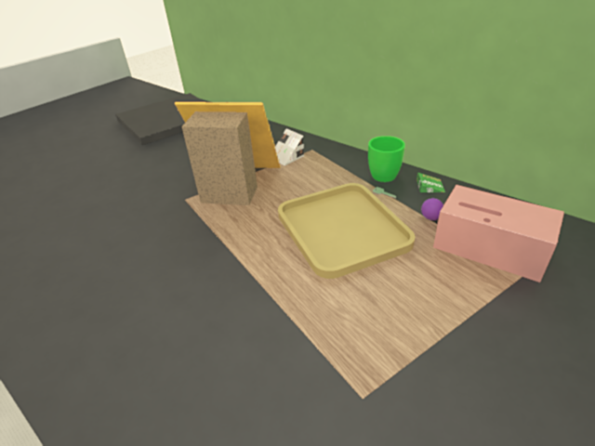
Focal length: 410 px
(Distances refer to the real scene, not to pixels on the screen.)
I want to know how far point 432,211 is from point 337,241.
~17.8 centimetres
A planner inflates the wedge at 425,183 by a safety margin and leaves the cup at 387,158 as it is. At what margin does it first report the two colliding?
~3.7 centimetres
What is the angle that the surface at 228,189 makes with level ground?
~90 deg
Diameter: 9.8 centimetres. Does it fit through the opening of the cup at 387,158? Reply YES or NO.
NO
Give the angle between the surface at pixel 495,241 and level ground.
~90 deg
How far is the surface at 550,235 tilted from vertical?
~90 deg
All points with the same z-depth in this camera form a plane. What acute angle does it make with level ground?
~52 deg
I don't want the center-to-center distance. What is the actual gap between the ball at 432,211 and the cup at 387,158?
~11.4 centimetres
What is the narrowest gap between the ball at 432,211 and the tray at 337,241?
~4.6 centimetres
